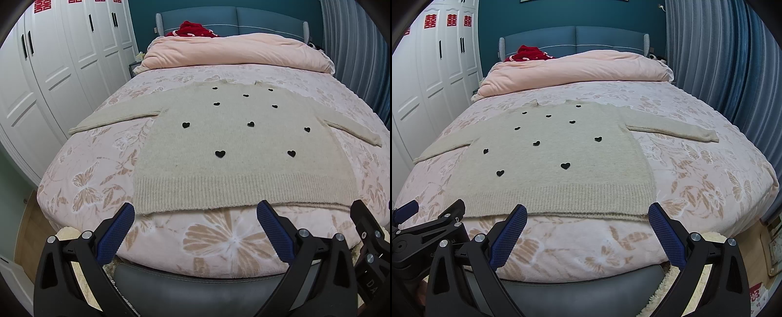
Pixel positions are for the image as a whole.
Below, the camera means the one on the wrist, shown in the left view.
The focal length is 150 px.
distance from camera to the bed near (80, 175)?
29.2 centimeters
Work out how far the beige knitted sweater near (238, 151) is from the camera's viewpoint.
28.6 centimeters
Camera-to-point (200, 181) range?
24.7 centimeters
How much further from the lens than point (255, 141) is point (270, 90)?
18.6 centimeters
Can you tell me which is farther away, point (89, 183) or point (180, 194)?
point (89, 183)
